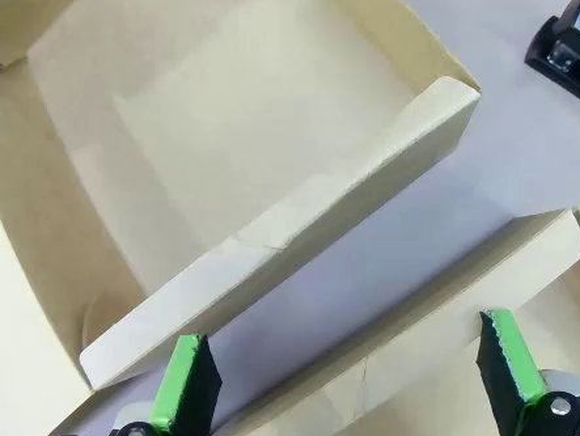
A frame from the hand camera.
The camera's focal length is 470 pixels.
viewer distance to the surface at column 83, row 265: 22.8 centimetres
more distant: the surface at column 543, row 200 or the surface at column 128, row 270: the surface at column 128, row 270
estimated depth of the surface at column 457, row 396: 22.4 centimetres
sensor-to-surface at column 309, row 351 distance: 24.2 centimetres
the surface at column 545, row 296 depth (from camera): 21.7 centimetres
